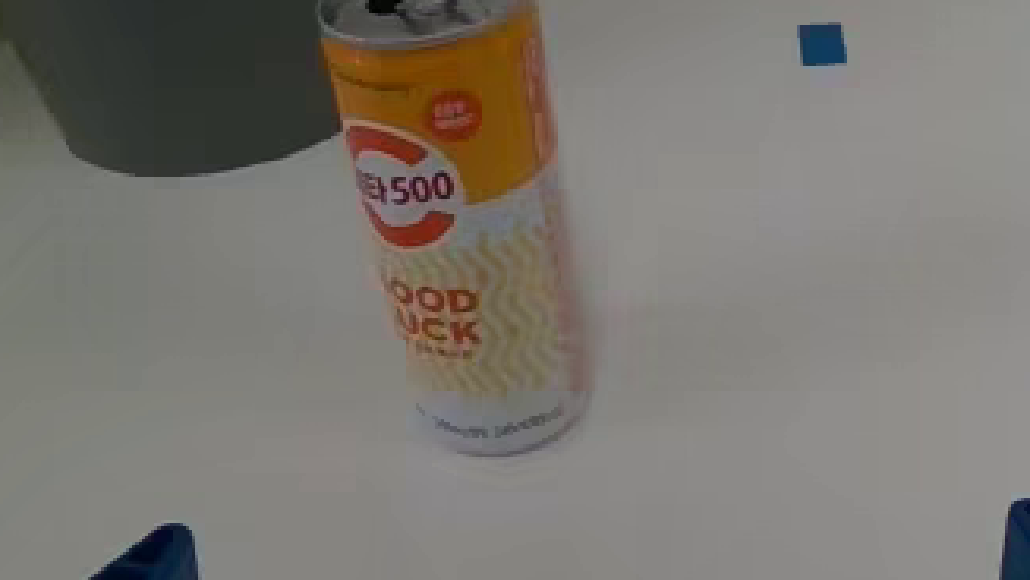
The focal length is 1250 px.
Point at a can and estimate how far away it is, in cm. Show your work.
Pixel: (461, 209)
Edges: (366, 222), (554, 184)
Span in the image = √((554 - 366)² + (222 - 184)²) = 192 px
Real span ≈ 4.8 cm
Depth = focal length × real span / span in the image = 1250 × 4.8 / 192 = 31.2 cm
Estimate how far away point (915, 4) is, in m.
0.555
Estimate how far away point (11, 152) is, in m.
0.526
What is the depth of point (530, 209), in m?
0.306
